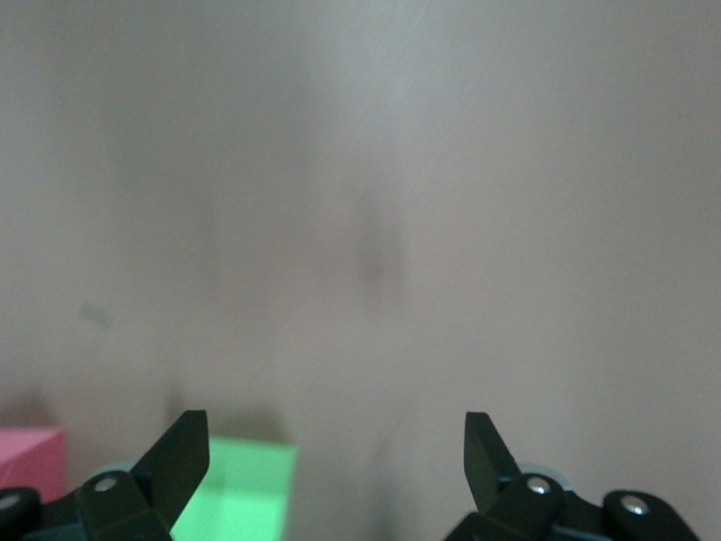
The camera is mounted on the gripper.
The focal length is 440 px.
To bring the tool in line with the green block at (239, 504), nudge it left.
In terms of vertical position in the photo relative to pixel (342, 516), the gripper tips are further up.
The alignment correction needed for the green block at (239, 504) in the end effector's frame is 6 centimetres left and 8 centimetres down.
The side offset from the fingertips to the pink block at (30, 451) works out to 16 centimetres left.
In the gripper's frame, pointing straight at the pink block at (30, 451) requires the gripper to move down.
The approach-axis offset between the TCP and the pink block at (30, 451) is 6 centimetres.
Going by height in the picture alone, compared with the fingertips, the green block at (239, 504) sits lower.
